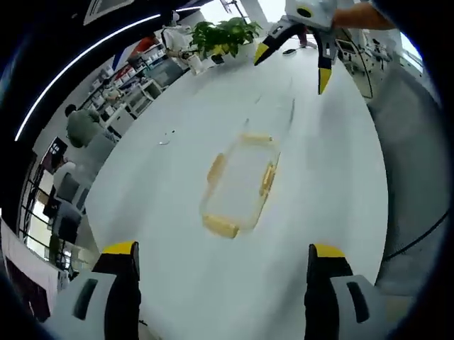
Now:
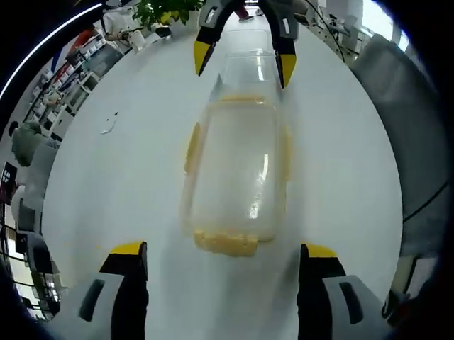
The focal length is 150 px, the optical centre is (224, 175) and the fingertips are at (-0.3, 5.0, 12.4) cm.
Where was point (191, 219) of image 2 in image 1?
[205, 209]
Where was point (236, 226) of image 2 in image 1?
[228, 217]
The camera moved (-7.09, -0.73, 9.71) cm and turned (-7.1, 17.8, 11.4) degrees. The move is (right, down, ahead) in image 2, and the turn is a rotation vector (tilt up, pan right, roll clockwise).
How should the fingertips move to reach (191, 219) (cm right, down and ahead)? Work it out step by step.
Same point in image 1: (205, 209)
Lens distortion: small
Corrected for the turn = (205, 209) rotated by (7.1, -17.8, -11.4) degrees = (161, 200)
Parallax in x = 161 - 191 = -30 px
Pixels from centre = 161 - 224 = -63 px
Depth = (focal length * move right - pixels from centre * move ahead) / parallax = (150 * (-7.09) - (-63) * 9.71) / (-30) = (-1063.5 - (-611.73)) / (-30) = -451.77 / (-30) = 15.1 cm
Right of the camera ≈ -3.5 cm
Down from the camera ≈ 4.7 cm
From the fingertips = (right, down, depth) - fingertips = (-3.5, 4.7, 15.1) - (-0.3, 5.0, 12.4) = (-3.2, -0.3, 2.7) cm
Is that point where the fingertips would close? no
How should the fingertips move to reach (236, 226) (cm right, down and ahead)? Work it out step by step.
Same point in image 1: (228, 217)
Lens distortion: small
Corrected for the turn = (228, 217) rotated by (7.1, -17.8, -11.4) degrees = (188, 202)
Parallax in x = 188 - 236 = -48 px
Pixels from centre = 188 - 224 = -36 px
Depth = (focal length * move right - pixels from centre * move ahead) / parallax = (150 * (-7.09) - (-36) * 9.71) / (-48) = (-1063.5 - (-349.56)) / (-48) = -713.94 / (-48) = 14.9 cm
Right of the camera ≈ 1.2 cm
Down from the camera ≈ 5.3 cm
From the fingertips = (right, down, depth) - fingertips = (1.2, 5.3, 14.9) - (-0.3, 5.0, 12.4) = (1.5, 0.3, 2.5) cm
Is that point where the fingertips would close? no
